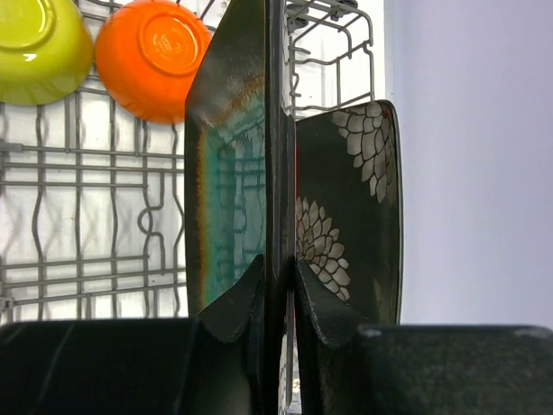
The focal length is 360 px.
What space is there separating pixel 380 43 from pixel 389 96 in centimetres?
7.5

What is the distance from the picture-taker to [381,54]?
49.6cm

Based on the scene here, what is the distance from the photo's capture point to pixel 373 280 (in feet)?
0.891

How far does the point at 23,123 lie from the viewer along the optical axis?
1.002ft

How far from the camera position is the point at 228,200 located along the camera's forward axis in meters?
0.189

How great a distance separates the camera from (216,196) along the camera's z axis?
0.208 meters

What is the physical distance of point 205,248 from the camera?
0.787 ft

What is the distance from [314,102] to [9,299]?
0.368 m

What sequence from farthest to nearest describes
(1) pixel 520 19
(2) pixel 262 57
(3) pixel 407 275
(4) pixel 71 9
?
(3) pixel 407 275 > (1) pixel 520 19 > (4) pixel 71 9 > (2) pixel 262 57

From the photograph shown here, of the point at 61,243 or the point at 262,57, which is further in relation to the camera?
the point at 61,243

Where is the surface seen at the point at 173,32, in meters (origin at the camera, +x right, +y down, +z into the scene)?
(-0.087, -0.149, 0.303)

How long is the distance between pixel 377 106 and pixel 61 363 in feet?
0.819

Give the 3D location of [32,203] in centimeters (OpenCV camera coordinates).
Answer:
(-21.1, -0.3, 30.8)

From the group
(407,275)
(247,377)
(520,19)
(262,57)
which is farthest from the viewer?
(407,275)

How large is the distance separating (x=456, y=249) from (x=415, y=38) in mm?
303

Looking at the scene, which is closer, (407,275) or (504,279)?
(504,279)

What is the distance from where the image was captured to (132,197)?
0.343 meters

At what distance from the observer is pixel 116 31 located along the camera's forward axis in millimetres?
298

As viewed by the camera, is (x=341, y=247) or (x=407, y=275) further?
(x=407, y=275)

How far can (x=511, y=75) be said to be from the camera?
0.391 metres

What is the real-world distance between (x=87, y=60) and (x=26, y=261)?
0.179m

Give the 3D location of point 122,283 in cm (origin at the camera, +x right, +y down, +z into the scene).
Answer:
(-14.6, 7.2, 33.6)

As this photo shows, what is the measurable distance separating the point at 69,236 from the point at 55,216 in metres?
0.021
